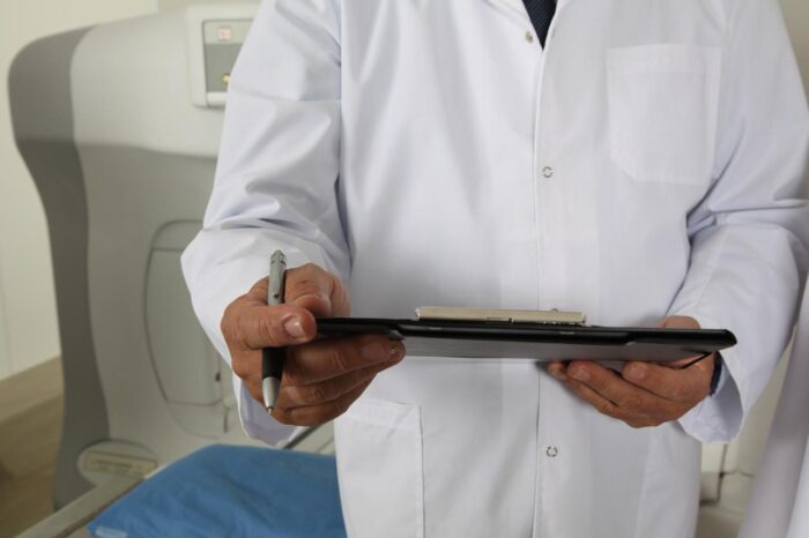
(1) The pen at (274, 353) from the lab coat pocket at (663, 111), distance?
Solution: 526 mm or so.
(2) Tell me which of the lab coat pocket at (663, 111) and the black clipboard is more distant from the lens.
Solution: The more distant is the lab coat pocket.
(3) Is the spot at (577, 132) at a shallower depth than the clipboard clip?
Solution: nope
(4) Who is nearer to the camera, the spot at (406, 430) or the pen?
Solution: Pretty sure it's the pen.
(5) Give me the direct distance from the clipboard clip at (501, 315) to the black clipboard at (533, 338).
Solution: My estimate is 45 mm.
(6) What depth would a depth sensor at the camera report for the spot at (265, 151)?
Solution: Its depth is about 1165 mm.
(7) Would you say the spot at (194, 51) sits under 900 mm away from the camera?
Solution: nope
